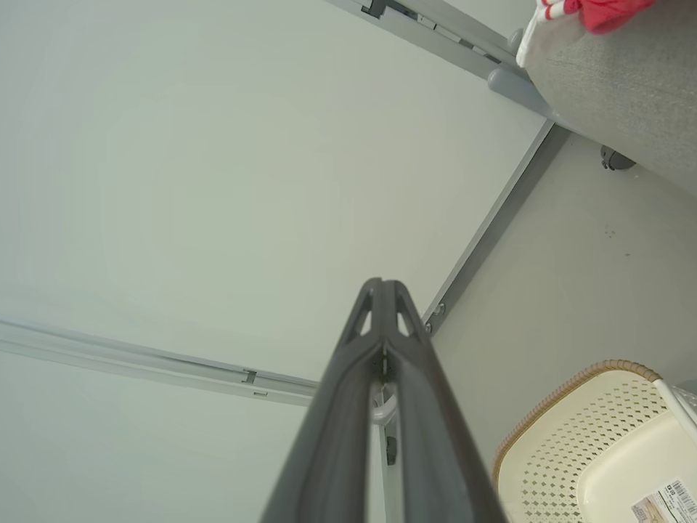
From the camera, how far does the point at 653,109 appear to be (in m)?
0.22

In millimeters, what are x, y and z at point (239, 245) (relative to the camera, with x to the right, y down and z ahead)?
(-256, -38, 860)

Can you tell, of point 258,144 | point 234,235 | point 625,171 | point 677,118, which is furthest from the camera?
point 234,235

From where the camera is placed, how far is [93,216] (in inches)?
31.69

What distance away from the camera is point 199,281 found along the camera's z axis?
0.91 meters

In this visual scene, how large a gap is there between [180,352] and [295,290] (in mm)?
400

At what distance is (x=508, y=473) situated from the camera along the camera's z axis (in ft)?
1.57

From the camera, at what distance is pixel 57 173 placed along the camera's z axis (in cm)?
75.3

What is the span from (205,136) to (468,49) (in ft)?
1.75

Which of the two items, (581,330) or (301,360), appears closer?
(581,330)

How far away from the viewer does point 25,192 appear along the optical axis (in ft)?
2.53

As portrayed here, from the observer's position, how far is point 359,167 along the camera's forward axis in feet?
2.50

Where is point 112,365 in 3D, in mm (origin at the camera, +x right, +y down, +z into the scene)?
(-589, 260, 913)

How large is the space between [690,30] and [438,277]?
29.98 inches

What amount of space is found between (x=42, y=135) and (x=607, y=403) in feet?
3.45

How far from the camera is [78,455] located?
75.1 centimetres

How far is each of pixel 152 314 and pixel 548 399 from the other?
0.94 meters

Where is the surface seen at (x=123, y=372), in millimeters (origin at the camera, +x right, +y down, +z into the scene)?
(-561, 277, 913)

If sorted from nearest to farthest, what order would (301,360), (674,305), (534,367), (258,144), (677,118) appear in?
(677,118)
(674,305)
(534,367)
(258,144)
(301,360)

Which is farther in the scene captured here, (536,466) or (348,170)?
(348,170)

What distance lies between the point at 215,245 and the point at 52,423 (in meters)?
0.51

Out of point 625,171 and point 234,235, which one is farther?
point 234,235

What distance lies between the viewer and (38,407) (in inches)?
31.52
